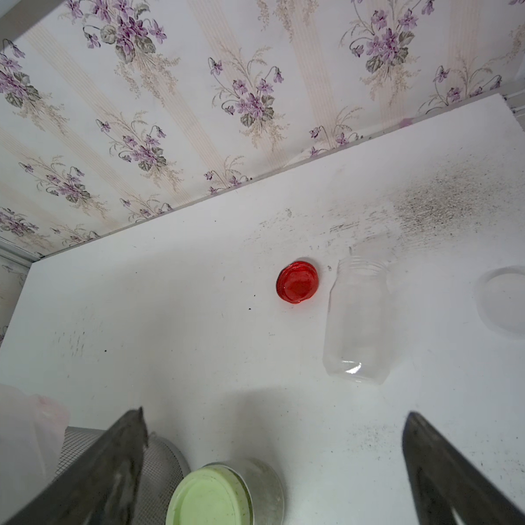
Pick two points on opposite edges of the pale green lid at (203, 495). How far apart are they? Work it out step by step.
Actual size ≈ 7.1 cm
Opposite edges: (173, 495), (247, 495)
Apparent size = 247 − 173 = 74 px
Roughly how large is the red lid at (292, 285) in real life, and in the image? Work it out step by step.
Actual size ≈ 6.5 cm
Opposite edges: (278, 294), (316, 271)
Apparent size = √((316 − 278)² + (294 − 271)²) = 44 px
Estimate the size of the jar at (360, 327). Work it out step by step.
Actual size ≈ 15.4 cm
Opposite edges: (355, 380), (367, 259)
Apparent size = √((367 − 355)² + (380 − 259)²) = 122 px
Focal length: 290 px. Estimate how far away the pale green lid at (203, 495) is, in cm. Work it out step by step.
Depth = focal length × actual size ÷ apparent size = 290 × 7.1 ÷ 74 = 27.8 cm
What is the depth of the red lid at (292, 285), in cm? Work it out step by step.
Depth = focal length × actual size ÷ apparent size = 290 × 6.5 ÷ 44 = 42.8 cm
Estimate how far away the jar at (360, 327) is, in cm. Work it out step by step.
Depth = focal length × actual size ÷ apparent size = 290 × 15.4 ÷ 122 = 36.6 cm
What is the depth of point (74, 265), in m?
0.723
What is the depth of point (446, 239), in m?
0.387
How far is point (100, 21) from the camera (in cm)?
40.4
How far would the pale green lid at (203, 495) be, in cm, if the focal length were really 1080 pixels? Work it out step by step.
Depth = focal length × actual size ÷ apparent size = 1080 × 7.1 ÷ 74 = 103.6 cm
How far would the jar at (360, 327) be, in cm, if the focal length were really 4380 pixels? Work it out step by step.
Depth = focal length × actual size ÷ apparent size = 4380 × 15.4 ÷ 122 = 552.9 cm
